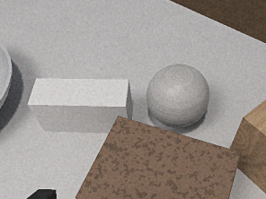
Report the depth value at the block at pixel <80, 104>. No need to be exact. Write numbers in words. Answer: Twenty-five centimetres
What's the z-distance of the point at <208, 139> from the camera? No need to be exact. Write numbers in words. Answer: Twenty-seven centimetres
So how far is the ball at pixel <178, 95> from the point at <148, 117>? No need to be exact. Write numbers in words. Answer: Six centimetres
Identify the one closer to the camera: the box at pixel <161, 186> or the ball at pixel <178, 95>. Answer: The box
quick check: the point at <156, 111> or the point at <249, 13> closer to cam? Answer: The point at <156, 111>
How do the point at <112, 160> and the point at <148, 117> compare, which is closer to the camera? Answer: The point at <112, 160>
